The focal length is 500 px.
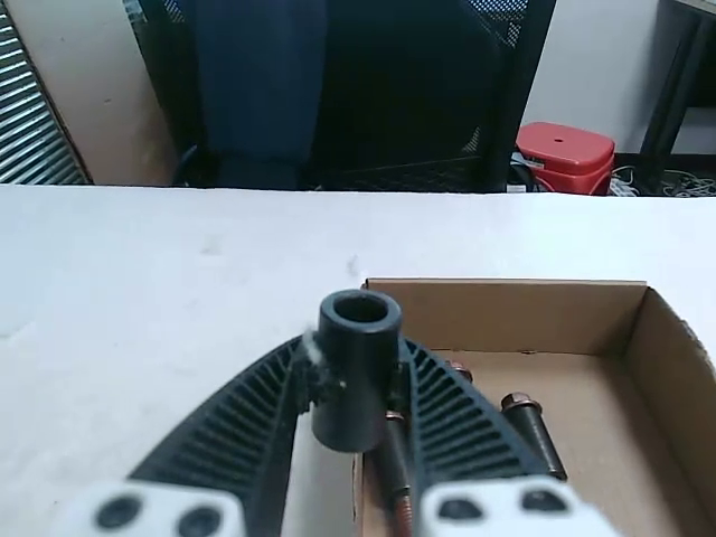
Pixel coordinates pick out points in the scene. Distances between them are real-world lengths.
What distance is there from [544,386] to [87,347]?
11.88 inches

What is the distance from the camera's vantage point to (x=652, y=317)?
0.984 ft

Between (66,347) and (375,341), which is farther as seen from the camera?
(66,347)

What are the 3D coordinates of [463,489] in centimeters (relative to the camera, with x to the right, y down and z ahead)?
(1.5, 3.4, 7.9)

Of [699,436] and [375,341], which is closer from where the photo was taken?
[375,341]

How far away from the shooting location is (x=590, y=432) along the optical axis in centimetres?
28.9

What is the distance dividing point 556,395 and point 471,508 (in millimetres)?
259

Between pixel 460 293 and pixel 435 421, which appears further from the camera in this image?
pixel 460 293

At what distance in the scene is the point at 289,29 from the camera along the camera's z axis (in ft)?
1.865

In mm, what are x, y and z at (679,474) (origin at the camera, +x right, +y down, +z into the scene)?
(166, 109, 267)

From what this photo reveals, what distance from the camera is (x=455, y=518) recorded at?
0.074m

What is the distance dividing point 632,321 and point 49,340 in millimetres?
386

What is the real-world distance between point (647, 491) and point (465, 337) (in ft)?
0.418

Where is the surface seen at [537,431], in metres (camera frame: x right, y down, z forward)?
(0.089, 0.084, 0.263)

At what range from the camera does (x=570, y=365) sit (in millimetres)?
331

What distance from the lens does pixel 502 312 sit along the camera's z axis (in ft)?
1.045

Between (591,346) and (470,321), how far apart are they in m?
0.083

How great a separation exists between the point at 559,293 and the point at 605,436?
3.33 inches

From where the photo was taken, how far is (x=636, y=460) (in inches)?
10.82

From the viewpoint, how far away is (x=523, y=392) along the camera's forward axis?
12.24 inches

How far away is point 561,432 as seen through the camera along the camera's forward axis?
28.9cm
